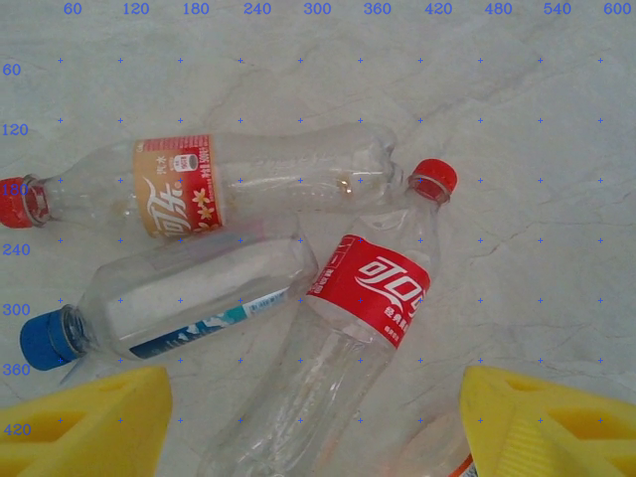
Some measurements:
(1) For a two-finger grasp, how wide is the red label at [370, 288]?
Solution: 5.7 centimetres
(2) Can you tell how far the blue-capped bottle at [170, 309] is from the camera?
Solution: 20.6 centimetres
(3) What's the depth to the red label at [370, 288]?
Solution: 21.4 centimetres
